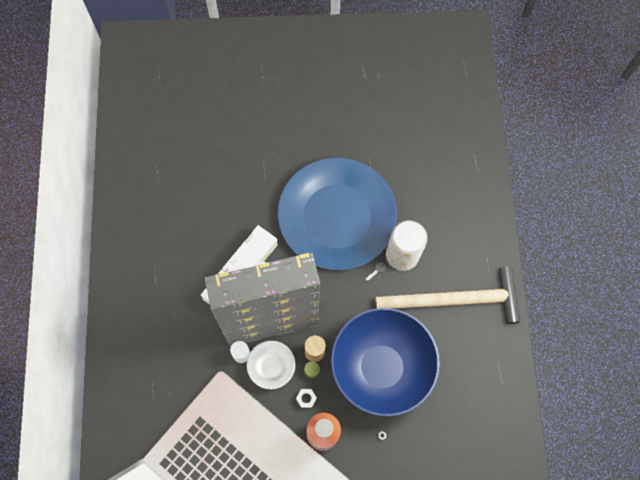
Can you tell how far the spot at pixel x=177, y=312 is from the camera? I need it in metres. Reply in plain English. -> Measured from the camera, the spot at pixel x=177, y=312 is 1.53 metres away.
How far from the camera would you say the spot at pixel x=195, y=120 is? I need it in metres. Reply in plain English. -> The estimated depth of the spot at pixel x=195, y=120 from the camera is 1.66 metres.
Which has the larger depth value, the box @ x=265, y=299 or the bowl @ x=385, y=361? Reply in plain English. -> In terms of distance to the camera, between the box @ x=265, y=299 and the bowl @ x=385, y=361 the larger belongs to the bowl.
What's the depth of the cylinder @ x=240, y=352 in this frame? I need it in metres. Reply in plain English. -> The distance between the camera and the cylinder @ x=240, y=352 comes out to 1.46 metres.
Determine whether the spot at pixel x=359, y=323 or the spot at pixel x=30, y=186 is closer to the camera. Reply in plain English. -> From the camera's viewpoint, the closer of the spot at pixel x=359, y=323 and the spot at pixel x=30, y=186 is the spot at pixel x=359, y=323.
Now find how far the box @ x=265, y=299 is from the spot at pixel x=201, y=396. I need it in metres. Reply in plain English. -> The vector from the spot at pixel x=201, y=396 to the box @ x=265, y=299 has a length of 0.33 metres.
